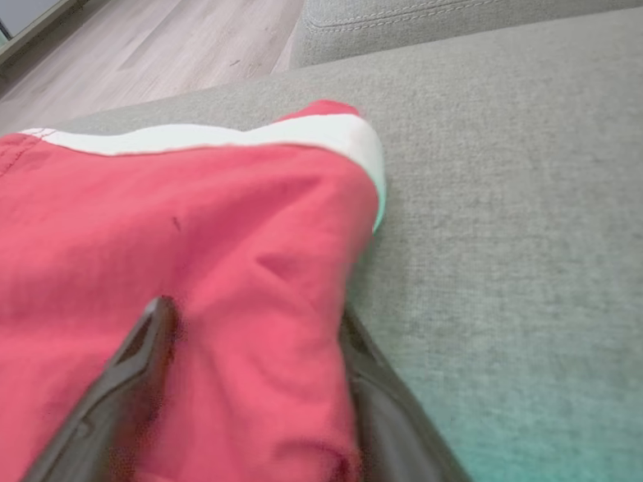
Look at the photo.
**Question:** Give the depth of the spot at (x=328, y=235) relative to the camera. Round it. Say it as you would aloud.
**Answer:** Four inches.

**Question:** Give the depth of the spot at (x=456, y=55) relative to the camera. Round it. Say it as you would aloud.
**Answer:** Eight inches.

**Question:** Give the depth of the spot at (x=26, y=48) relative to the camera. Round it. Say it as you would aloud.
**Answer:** Eighty-nine inches.

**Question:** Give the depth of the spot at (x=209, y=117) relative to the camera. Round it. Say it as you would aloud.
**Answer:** Eight inches.

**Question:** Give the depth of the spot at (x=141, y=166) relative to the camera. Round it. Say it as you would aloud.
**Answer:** Five inches.

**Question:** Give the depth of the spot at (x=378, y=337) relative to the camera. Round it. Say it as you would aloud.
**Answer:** Four inches.

